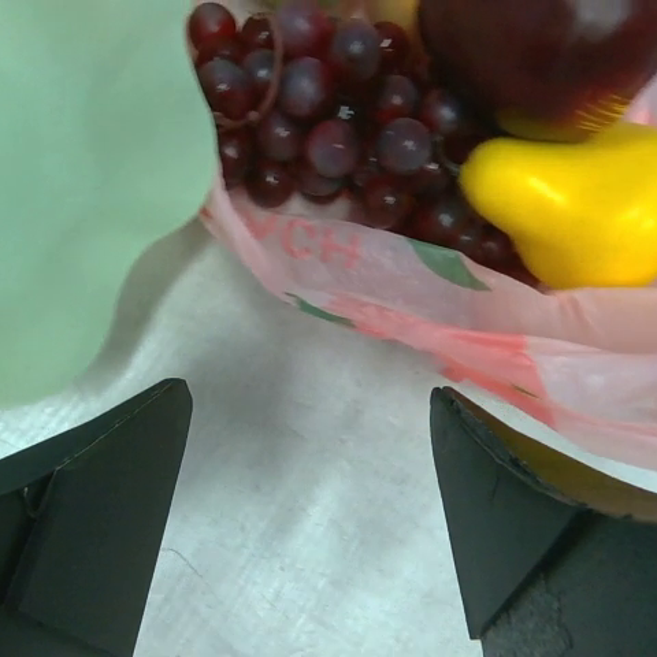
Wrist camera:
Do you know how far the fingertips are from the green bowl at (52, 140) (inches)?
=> 6.3
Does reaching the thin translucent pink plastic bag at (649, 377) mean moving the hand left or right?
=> right
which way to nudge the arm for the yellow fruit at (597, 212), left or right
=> right
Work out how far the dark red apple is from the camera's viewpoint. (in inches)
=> 6.5
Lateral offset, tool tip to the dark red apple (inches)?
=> right: 2.9
